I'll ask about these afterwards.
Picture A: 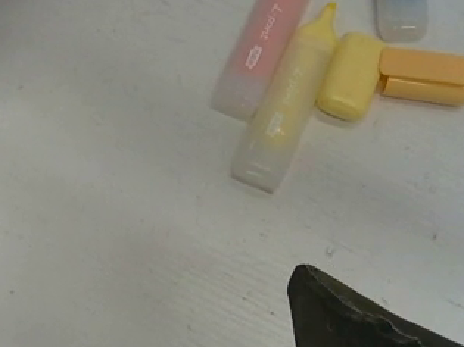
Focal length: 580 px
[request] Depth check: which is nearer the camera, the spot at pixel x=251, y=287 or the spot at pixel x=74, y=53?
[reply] The spot at pixel x=251, y=287.
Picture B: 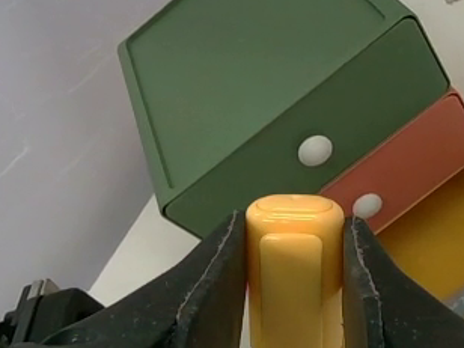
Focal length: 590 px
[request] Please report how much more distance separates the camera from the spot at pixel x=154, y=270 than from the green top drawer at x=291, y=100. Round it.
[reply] 34 centimeters.
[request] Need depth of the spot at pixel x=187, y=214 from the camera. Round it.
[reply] 36 centimeters.
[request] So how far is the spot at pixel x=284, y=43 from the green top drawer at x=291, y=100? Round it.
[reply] 6 centimeters.
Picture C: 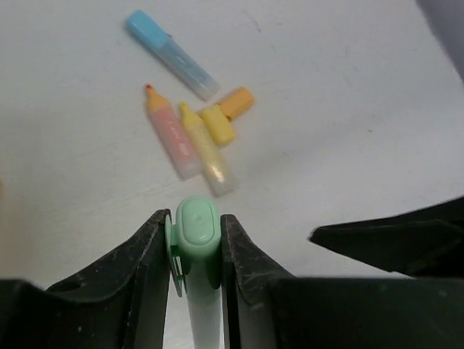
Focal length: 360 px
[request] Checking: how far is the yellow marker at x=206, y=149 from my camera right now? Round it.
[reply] 36 centimeters.
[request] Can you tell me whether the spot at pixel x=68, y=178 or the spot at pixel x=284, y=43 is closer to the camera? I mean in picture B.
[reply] The spot at pixel x=284, y=43.
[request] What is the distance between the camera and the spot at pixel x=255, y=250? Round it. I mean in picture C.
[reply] 10 centimeters.
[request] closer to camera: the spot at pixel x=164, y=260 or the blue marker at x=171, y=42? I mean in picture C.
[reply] The spot at pixel x=164, y=260.
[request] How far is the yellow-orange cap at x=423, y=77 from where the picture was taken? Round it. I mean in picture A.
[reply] 28 centimeters.
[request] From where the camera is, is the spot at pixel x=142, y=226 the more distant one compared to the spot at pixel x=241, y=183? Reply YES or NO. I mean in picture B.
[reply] YES.
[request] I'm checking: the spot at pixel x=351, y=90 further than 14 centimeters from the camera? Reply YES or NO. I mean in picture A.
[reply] YES.
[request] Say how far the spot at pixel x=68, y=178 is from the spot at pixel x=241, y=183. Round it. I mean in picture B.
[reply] 42 centimeters.
